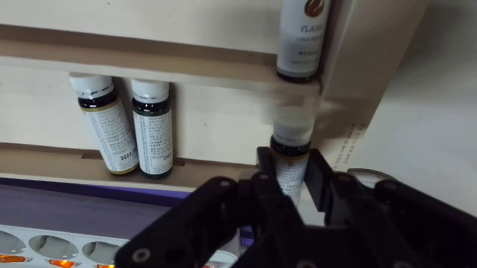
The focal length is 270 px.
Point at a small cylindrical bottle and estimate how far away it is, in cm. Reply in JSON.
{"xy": [290, 143], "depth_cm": 15.2}
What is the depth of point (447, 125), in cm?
20.7
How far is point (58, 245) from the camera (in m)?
0.247
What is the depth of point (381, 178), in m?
0.236
